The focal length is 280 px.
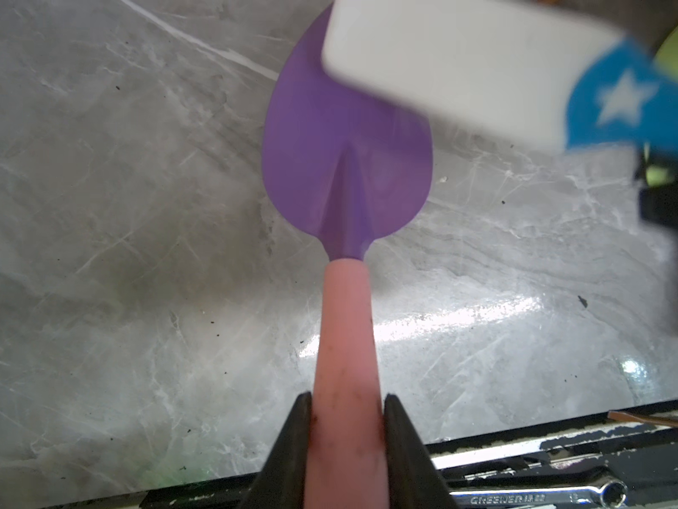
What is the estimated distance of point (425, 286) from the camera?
0.620 ft

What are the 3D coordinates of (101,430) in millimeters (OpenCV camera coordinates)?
(-173, 119, 212)

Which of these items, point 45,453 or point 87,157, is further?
point 45,453

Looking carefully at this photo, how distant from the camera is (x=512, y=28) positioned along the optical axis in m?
0.086

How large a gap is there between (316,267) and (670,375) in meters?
0.251

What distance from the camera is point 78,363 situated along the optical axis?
0.677 feet

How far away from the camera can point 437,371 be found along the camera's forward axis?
196 millimetres

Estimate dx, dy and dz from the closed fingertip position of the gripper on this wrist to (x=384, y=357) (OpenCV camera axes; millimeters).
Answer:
(29, 17, 100)

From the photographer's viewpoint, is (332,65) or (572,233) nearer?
(332,65)

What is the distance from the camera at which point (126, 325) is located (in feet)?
0.660

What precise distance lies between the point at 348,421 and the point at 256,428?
0.529ft

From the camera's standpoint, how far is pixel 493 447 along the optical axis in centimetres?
20.1

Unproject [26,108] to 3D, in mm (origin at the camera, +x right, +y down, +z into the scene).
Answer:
(-202, -88, 187)

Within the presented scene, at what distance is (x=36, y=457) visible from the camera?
21.6 centimetres

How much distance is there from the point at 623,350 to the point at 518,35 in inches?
8.33

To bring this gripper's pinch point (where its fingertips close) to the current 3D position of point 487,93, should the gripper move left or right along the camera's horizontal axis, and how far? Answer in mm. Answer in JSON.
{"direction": "right", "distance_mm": 46}

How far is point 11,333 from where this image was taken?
0.206 m

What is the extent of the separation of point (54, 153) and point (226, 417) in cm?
20.2

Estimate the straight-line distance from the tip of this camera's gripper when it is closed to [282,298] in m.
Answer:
0.109

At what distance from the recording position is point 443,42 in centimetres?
9.2

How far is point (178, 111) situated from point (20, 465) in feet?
0.888

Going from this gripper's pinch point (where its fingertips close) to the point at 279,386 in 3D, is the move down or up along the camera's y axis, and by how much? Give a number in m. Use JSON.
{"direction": "down", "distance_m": 0.037}

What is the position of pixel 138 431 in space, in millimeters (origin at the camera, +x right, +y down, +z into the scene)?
(-145, 120, 210)

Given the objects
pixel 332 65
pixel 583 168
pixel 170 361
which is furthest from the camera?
pixel 170 361

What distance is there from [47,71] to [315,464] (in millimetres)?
264

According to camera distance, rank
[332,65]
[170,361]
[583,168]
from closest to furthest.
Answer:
[332,65], [583,168], [170,361]
